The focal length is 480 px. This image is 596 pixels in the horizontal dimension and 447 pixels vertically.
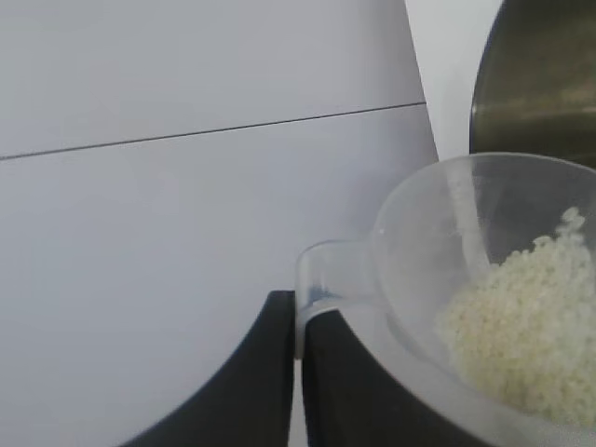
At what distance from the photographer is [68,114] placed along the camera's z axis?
1.542 feet

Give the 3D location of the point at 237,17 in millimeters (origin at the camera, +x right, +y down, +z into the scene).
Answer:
(-74, -216, 536)

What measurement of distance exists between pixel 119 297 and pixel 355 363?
1.381 ft

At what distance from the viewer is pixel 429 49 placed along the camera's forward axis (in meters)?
0.416

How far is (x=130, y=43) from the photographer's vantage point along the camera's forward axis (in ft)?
1.631

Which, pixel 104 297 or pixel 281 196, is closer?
pixel 104 297

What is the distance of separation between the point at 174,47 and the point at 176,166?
12.9 centimetres

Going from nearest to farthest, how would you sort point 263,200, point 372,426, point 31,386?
1. point 372,426
2. point 31,386
3. point 263,200

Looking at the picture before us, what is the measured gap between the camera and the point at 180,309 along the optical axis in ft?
1.555

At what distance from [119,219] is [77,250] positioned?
0.047 meters

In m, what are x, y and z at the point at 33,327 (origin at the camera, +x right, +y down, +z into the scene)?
(-0.242, 0.104, 0.433)

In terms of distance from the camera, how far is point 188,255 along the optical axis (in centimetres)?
48.4

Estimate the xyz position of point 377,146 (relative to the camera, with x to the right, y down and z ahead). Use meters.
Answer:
(0.086, -0.075, 0.560)

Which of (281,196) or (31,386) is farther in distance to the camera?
(281,196)

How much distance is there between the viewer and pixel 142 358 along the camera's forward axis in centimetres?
45.7

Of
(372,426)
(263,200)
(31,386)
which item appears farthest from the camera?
(263,200)

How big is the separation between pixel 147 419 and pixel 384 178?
13.72 inches

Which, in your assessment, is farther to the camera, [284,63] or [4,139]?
[284,63]

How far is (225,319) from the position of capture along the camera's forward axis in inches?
19.12

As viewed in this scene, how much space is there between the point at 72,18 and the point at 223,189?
0.225 m

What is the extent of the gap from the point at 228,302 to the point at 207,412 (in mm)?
429

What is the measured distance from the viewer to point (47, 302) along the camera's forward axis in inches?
17.29

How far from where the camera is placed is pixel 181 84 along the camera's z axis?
1.669 feet
